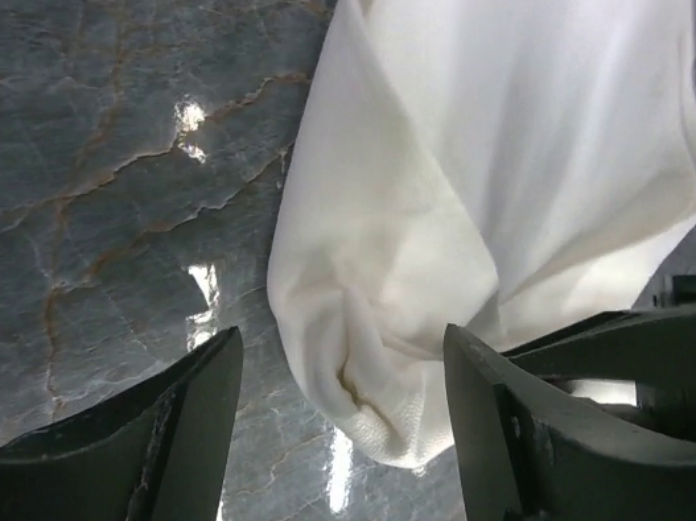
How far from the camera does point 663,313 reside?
148 millimetres

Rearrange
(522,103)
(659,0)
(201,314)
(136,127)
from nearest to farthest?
(136,127) → (201,314) → (522,103) → (659,0)

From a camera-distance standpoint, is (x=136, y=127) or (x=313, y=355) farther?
(x=313, y=355)

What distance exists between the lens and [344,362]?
17.3cm

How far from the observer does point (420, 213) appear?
0.183 metres

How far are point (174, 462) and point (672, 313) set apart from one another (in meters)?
0.133

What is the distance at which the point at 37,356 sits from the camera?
136mm

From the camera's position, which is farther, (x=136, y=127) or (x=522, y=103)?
(x=522, y=103)

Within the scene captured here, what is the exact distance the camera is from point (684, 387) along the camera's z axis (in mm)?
136

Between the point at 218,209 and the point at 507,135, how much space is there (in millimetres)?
119

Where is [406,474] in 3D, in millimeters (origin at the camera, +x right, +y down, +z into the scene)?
(29, 107, 255)

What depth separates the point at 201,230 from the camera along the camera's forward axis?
0.490 ft

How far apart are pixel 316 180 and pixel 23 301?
0.086m

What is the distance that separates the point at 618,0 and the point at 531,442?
205mm

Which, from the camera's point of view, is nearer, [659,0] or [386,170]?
[386,170]

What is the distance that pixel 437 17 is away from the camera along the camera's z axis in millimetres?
168

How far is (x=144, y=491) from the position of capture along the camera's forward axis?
0.078m

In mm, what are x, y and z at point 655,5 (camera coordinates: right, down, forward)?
(133, -110, 225)

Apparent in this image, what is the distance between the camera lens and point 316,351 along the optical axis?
6.74 inches

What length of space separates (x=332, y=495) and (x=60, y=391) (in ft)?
0.434

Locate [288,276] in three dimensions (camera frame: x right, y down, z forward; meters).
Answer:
(-0.019, 0.005, 0.165)

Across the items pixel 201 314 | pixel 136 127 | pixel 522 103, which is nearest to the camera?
pixel 136 127
